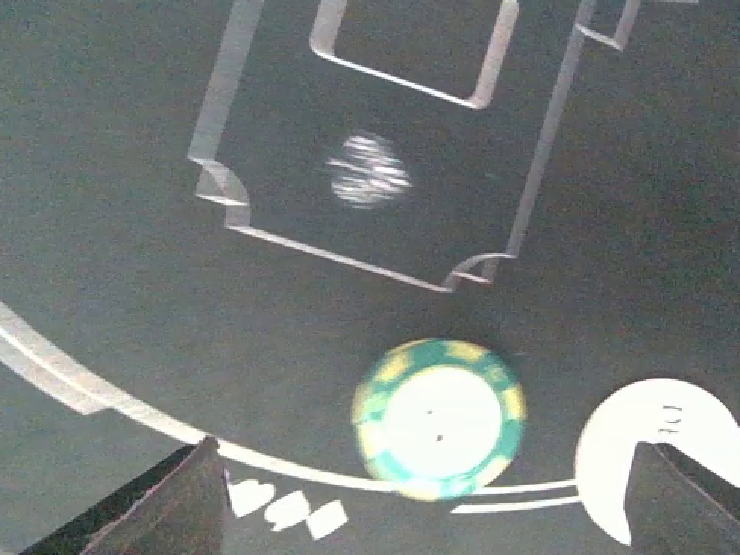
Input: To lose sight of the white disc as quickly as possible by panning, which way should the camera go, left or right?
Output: Left
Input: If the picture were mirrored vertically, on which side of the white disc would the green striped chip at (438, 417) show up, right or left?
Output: Left
